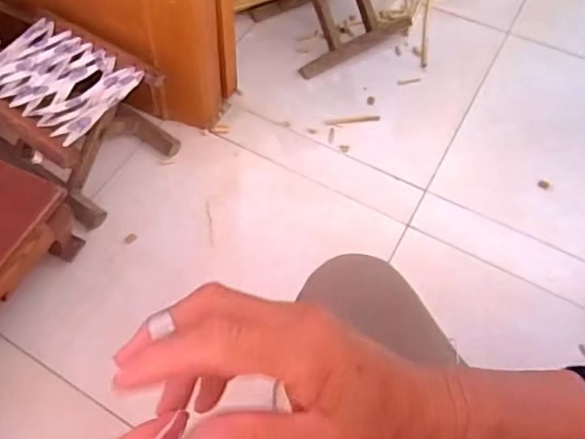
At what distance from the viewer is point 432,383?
0.260 metres

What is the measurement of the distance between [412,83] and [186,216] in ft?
1.694

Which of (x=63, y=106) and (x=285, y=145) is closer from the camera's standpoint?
(x=63, y=106)

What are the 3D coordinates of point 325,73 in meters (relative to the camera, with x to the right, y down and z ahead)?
(0.063, -0.288, 1.093)

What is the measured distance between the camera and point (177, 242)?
0.905 m

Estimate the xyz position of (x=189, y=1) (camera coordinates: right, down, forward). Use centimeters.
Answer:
(-14.9, -31.5, 78.5)

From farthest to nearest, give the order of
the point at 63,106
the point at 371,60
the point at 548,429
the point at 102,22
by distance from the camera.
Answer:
the point at 371,60
the point at 102,22
the point at 63,106
the point at 548,429

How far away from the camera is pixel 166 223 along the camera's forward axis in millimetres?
918

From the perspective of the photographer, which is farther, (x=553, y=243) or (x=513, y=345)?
(x=553, y=243)

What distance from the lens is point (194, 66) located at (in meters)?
0.890

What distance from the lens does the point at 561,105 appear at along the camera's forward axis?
1066 mm

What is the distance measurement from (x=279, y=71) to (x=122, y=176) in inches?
14.72

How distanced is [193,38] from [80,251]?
0.381 m

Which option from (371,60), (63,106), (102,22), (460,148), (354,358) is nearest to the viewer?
(354,358)

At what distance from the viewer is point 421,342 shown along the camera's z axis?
1.396ft

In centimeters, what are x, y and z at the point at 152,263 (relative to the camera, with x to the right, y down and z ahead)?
(-22.6, 6.9, 88.9)

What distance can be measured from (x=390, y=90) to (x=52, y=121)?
2.070 feet

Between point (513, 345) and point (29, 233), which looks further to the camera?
point (513, 345)

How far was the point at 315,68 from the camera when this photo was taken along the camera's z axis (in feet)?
3.593

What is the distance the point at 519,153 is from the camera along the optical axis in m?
1.014

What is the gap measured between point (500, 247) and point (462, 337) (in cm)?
17.7

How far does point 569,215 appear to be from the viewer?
99.4 centimetres

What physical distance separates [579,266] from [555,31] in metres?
0.542
